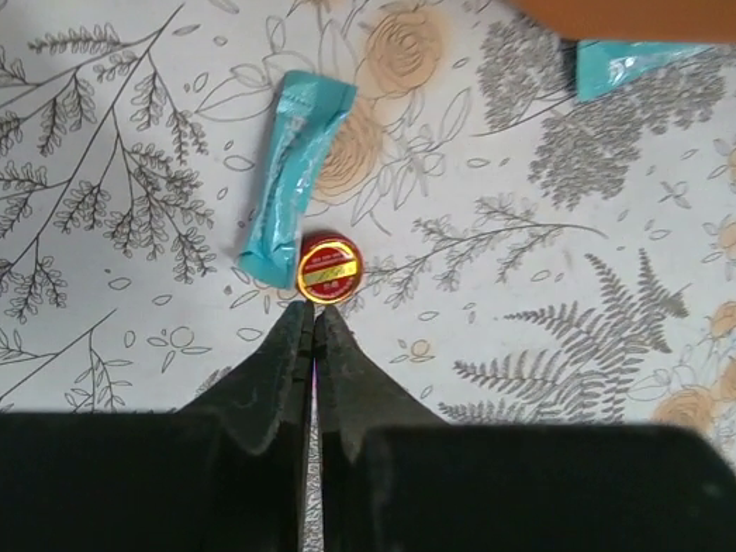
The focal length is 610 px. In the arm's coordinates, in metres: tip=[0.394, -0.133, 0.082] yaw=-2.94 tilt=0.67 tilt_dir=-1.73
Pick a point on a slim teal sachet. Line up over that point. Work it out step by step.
Slim teal sachet: at (315, 100)
Spot straight below the gripper: (265, 252)
Gap right in the image ≈ 0.017 m
Gap up in the image ≈ 0.050 m
Image right, in the arm's axes = (cos(yaw), sin(yaw)) = (cos(-2.94), sin(-2.94)) = (-0.980, -0.200)
Image up, in the arm's axes = (-sin(yaw), cos(yaw)) = (0.200, -0.980)
Move = gap right × image right + gap up × image up = 0.017 × (-0.980, -0.200) + 0.050 × (0.200, -0.980) = (-0.007, -0.052) m
New position = tip + move = (0.394, -0.133) + (-0.007, -0.052) = (0.387, -0.185) m
Distance to move = √((-0.007)² + (-0.052)²) = 0.052 m
Lined up to begin with (within 0.02 m)? 0.052 ≥ 0.02, so no
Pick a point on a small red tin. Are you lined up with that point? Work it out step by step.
Small red tin: at (332, 261)
Spot straight below the gripper: (265, 252)
Gap right in the image ≈ 0.024 m
Gap up in the image ≈ -0.006 m
Image right, in the arm's axes = (cos(yaw), sin(yaw)) = (cos(-2.94), sin(-2.94)) = (-0.980, -0.200)
Image up, in the arm's axes = (-sin(yaw), cos(yaw)) = (0.200, -0.980)
Move = gap right × image right + gap up × image up = 0.024 × (-0.980, -0.200) + (-0.006) × (0.200, -0.980) = (-0.025, 0.001) m
New position = tip + move = (0.394, -0.133) + (-0.025, 0.001) = (0.369, -0.132) m
Distance to move = √((-0.025)² + 0.001²) = 0.025 m
Lined up (within 0.02 m)? 0.025 ≥ 0.02, so no
